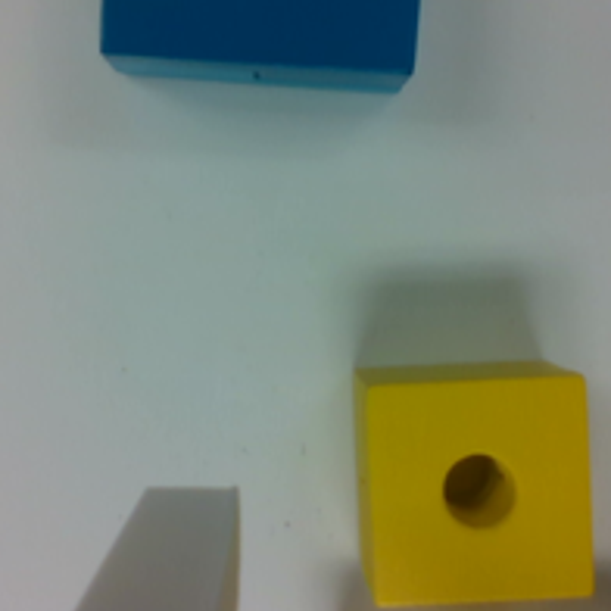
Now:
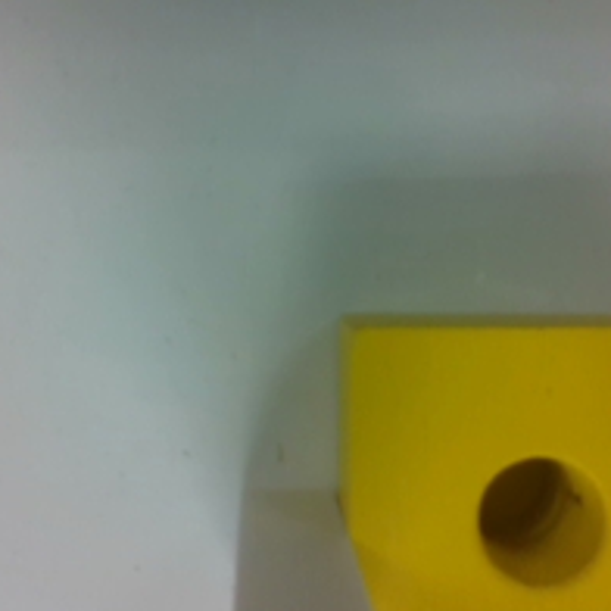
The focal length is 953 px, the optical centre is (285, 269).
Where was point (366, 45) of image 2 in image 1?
[371, 193]
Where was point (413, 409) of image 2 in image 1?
[399, 427]
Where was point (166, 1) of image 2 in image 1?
[245, 168]
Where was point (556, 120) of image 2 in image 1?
[492, 239]
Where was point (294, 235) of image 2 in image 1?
[326, 313]
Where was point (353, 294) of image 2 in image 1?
[364, 350]
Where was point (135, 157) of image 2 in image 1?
[226, 265]
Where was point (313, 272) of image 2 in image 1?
[338, 337]
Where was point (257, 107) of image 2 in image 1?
[302, 233]
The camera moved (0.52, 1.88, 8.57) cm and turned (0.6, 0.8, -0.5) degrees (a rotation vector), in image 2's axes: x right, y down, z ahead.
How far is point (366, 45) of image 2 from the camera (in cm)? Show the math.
In image 1: (371, 193)
Lens distortion: small
Without the rotation = (371, 193) rotated by (-0.6, -0.8, 0.5) degrees = (358, 204)
Parallax in y = 204 - 45 = 159 px
Pixels from centre = 204 - 269 = -65 px
Depth = (focal length × move down - pixels from centre × move ahead) / parallax = (953 × 1.88 - (-65) × 8.57) / 159 = (1791.64 - (-557.05)) / 159 = 2348.69 / 159 = 14.8 cm
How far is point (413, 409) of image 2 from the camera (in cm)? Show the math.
In image 1: (399, 427)
Lens distortion: small
Without the rotation = (399, 427) rotated by (-0.6, -0.8, 0.5) degrees = (384, 438)
Parallax in x = 384 - 413 = -29 px
Pixels from centre = 384 - 285 = 99 px
Depth = (focal length × move right - pixels from centre × move ahead) / parallax = (953 × 0.52 - 99 × 8.57) / (-29) = (495.56 - 848.43) / (-29) = -352.87 / (-29) = 12.2 cm
